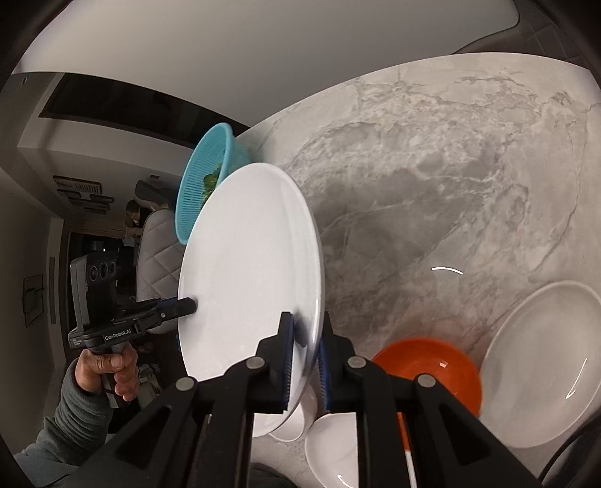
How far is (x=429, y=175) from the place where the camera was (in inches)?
7.74

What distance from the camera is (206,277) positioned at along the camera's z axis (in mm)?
217

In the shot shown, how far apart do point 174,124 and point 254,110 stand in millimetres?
2278

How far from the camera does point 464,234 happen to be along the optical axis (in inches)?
6.73

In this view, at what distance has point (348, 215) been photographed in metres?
0.26

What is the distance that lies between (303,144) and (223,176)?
0.437 ft

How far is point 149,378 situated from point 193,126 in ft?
14.28

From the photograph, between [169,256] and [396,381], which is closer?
[396,381]

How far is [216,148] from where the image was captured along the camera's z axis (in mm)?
451

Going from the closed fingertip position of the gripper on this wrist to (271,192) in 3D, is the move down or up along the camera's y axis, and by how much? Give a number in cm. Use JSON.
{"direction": "up", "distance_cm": 8.2}

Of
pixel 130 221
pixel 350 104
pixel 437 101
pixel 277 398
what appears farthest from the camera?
pixel 130 221

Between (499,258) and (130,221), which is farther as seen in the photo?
(130,221)

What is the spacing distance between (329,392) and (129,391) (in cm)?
30.6

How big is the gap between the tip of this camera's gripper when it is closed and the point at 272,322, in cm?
2.6

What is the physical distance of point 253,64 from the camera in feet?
2.01

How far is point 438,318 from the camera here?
0.18 m

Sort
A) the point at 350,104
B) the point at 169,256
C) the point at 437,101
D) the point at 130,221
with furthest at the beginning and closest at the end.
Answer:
the point at 130,221 → the point at 169,256 → the point at 350,104 → the point at 437,101

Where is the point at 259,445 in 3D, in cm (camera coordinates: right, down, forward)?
(-7.7, 34.1, 31.4)

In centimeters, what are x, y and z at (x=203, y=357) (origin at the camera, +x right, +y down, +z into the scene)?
(-9.5, 9.6, 19.5)

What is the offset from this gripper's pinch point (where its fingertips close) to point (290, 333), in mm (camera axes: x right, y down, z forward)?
(-6, -3, -28)

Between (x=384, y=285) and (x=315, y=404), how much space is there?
183mm

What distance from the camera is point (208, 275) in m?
0.21

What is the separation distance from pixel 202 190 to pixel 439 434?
0.59m

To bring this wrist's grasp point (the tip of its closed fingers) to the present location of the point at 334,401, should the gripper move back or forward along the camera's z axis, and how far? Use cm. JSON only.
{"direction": "back", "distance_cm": 6.5}

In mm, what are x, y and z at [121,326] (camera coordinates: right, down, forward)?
(-174, 65, 166)

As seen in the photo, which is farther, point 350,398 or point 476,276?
point 476,276

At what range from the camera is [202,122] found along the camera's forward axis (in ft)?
8.89
